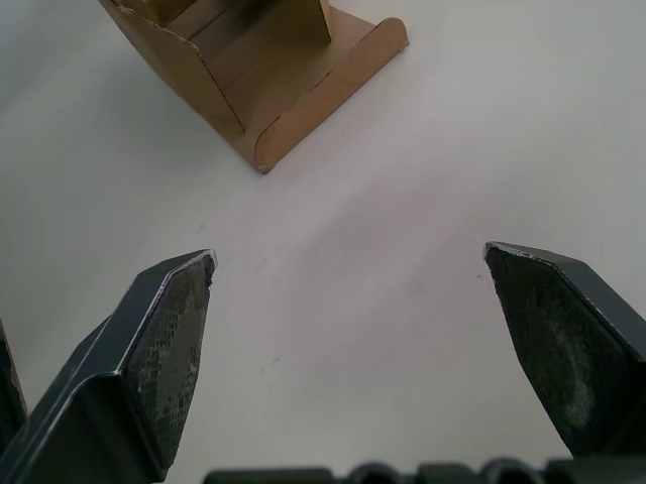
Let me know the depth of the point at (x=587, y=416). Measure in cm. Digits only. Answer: 6.6
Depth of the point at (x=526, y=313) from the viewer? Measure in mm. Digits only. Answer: 84
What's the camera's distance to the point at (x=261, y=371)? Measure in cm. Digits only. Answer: 15.0
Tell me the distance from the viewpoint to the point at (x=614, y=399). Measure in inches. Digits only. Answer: 2.4
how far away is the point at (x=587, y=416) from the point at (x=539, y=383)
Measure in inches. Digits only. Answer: 0.5
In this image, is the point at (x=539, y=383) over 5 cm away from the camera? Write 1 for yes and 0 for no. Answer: 1
